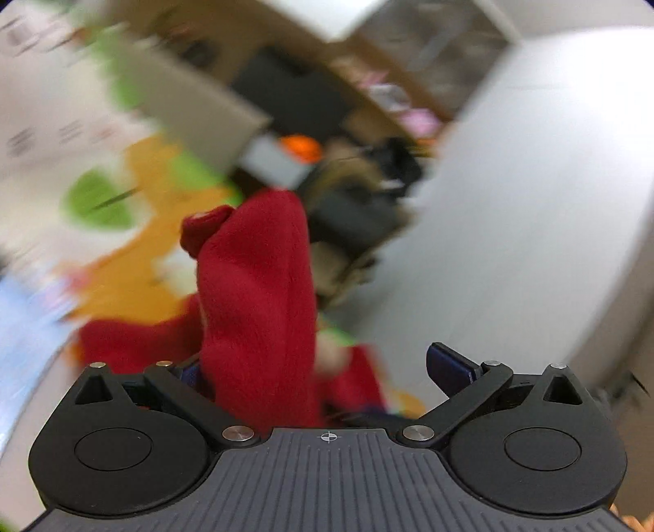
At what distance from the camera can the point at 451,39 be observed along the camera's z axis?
1515 millimetres

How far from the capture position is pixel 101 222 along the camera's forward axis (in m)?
0.364

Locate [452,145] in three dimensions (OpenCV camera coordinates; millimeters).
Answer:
(766, -772, 1656)

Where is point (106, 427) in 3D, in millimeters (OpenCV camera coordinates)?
(-52, 37, 51)

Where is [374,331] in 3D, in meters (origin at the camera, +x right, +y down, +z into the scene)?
(0.222, 0.290, 1.431)

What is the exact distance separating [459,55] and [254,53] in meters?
1.362

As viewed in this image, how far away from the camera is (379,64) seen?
1.646m

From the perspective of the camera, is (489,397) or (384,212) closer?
(489,397)

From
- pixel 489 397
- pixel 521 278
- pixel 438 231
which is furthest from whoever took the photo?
pixel 438 231

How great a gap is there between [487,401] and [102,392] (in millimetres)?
117

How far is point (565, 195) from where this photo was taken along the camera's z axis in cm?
82.8

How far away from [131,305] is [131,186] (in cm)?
30.3

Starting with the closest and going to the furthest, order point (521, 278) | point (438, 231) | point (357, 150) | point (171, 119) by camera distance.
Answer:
point (521, 278)
point (171, 119)
point (438, 231)
point (357, 150)

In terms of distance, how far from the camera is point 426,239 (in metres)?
1.444

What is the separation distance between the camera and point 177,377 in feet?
0.286

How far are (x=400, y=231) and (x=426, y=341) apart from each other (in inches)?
18.62

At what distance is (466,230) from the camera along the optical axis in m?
1.229

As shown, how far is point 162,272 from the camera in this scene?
38.9 centimetres

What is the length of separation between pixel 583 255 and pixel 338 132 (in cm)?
154.6

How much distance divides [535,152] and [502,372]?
4.561 ft

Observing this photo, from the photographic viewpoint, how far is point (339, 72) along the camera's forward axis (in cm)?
152.7

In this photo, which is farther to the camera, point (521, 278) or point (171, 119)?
point (171, 119)

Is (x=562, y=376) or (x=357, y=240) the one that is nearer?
(x=562, y=376)
